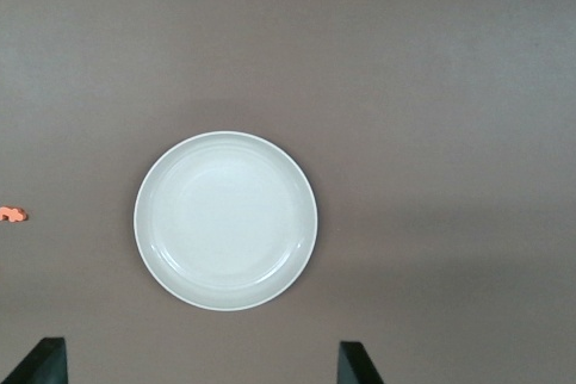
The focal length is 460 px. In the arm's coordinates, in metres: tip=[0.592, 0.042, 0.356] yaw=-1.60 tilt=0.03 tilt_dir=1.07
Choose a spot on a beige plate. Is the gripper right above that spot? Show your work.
Beige plate: at (224, 221)
Spot straight below the gripper: (233, 204)
Error right in the image ~ -0.010 m
Error up in the image ~ -0.018 m
Image right, in the arm's axes = (cos(yaw), sin(yaw)) = (cos(-1.60), sin(-1.60)) = (-0.029, -1.000)
Image up, in the arm's axes = (-sin(yaw), cos(yaw)) = (1.000, -0.029)
Move = error right * image right + error up * image up = -0.010 * (-0.029, -1.000) + (-0.018) * (1.000, -0.029) = (-0.018, 0.011) m
Target = tip + move = (0.592, 0.042) + (-0.018, 0.011) = (0.574, 0.053) m
Length of the move = sqrt((-0.018)**2 + 0.011**2) = 0.021 m
Lined up (within 0.02 m)? 0.021 >= 0.02, so no
